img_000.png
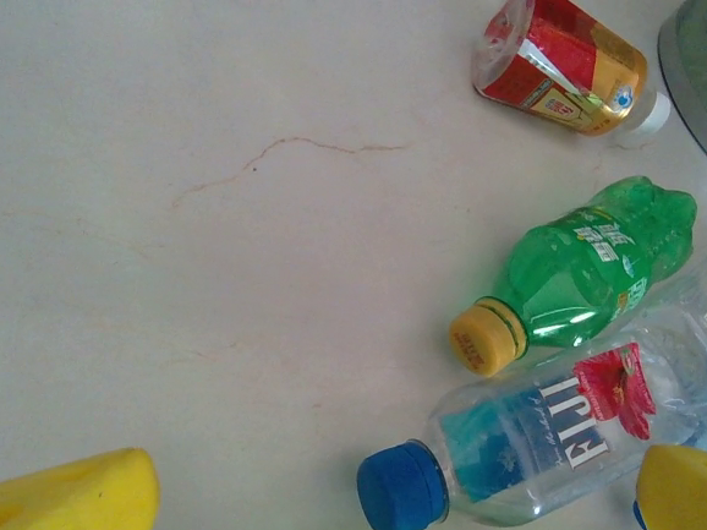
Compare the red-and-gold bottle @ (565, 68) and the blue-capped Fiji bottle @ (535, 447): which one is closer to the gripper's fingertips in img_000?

blue-capped Fiji bottle

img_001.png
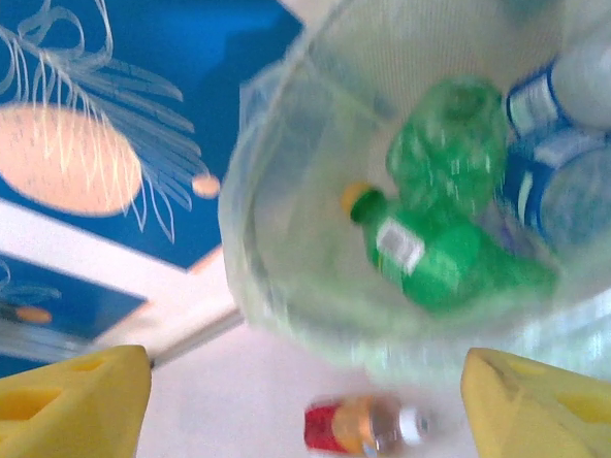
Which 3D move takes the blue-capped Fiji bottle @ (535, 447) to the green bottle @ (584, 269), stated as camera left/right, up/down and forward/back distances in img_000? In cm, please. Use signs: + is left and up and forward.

-3, 7, 4

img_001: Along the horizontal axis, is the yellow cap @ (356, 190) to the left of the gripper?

Nope

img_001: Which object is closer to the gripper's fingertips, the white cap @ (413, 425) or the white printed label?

white printed label

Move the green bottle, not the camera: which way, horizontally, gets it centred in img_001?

left

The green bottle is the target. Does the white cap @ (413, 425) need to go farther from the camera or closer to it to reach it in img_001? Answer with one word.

closer

